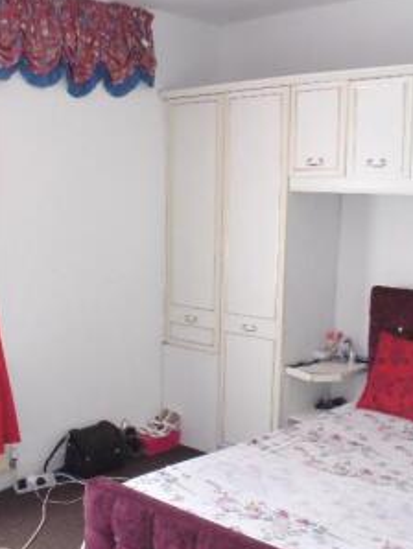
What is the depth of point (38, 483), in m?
4.079
